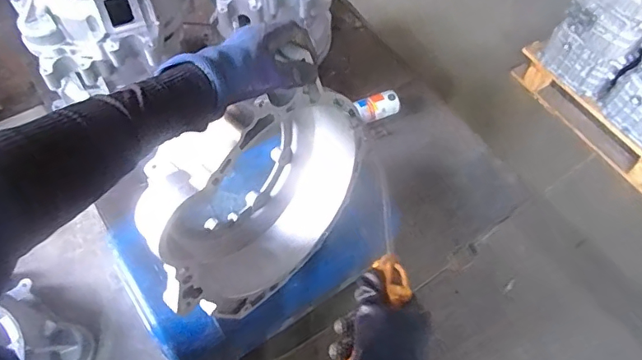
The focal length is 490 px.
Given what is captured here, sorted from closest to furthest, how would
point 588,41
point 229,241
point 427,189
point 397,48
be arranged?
point 229,241 → point 427,189 → point 588,41 → point 397,48

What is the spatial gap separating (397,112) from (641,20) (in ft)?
2.830

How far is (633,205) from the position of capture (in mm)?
1671

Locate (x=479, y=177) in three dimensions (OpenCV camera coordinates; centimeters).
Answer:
(38.0, -0.7, 116.6)

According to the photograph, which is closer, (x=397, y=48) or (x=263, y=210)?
(x=263, y=210)

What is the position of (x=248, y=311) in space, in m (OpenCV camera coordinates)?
(-0.106, 0.191, 0.707)

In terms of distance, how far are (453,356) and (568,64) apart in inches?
44.83

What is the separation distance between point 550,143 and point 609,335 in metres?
0.817

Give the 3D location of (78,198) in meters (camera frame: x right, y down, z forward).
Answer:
(-0.193, 0.015, 0.387)

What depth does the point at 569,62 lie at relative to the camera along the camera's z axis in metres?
1.792

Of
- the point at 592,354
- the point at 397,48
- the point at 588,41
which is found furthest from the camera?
the point at 397,48

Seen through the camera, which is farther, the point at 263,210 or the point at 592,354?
the point at 592,354

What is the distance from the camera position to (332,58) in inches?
52.88

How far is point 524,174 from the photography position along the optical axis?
2084 millimetres

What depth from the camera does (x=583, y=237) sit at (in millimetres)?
1618

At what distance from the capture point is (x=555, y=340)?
149.3 cm

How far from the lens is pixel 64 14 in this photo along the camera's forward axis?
0.898 meters

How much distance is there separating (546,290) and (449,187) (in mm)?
676

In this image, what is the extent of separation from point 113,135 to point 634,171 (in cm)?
190.2

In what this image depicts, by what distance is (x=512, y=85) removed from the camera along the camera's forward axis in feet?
6.616

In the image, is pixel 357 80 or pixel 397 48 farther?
pixel 397 48

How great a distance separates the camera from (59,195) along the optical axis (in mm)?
372

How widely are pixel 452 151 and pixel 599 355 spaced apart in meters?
0.816
